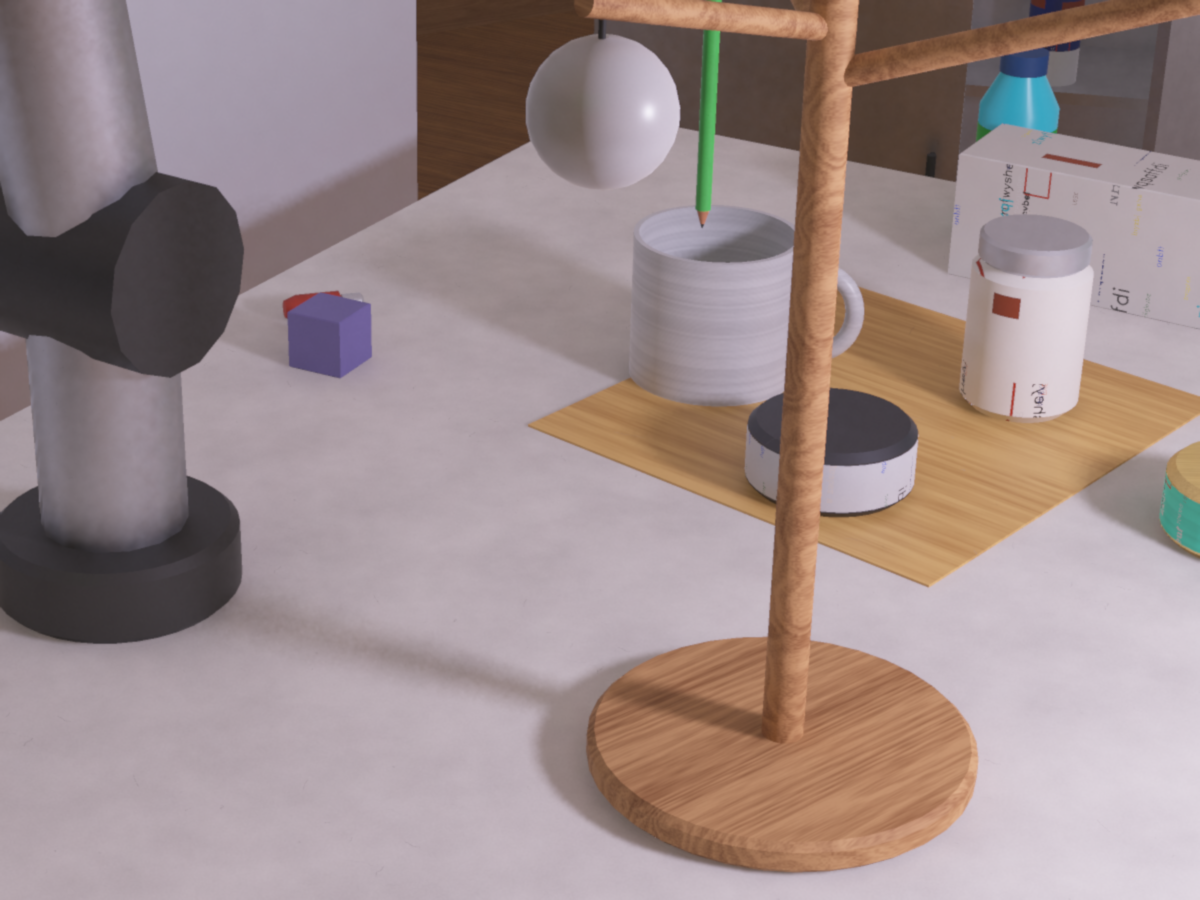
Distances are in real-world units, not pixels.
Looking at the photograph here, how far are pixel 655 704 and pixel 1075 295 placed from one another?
387 mm

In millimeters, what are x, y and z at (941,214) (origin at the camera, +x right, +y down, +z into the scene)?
(224, -154, 1567)

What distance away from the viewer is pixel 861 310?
1283 mm

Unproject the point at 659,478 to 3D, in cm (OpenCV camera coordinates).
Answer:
(3.0, 1.4, 120.6)

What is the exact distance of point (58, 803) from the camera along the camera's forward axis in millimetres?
938

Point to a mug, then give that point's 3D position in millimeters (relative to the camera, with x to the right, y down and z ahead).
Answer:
(717, 307), at (62, -75, 1259)

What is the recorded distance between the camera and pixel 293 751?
0.975m

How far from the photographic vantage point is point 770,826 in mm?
912

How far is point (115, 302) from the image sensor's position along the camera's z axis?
971mm

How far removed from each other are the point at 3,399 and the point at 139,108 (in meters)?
0.554

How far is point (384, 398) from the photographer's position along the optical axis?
4.218 ft

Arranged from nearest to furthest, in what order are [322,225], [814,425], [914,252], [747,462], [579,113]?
[579,113] → [814,425] → [747,462] → [914,252] → [322,225]

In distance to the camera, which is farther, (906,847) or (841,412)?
(841,412)

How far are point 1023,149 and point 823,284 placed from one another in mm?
607

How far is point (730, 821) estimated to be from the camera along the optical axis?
3.000 feet

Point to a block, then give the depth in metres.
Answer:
[329,335], 1.298 metres

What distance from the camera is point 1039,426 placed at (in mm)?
1273

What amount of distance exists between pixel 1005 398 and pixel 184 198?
480mm

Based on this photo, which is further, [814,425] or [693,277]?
[693,277]
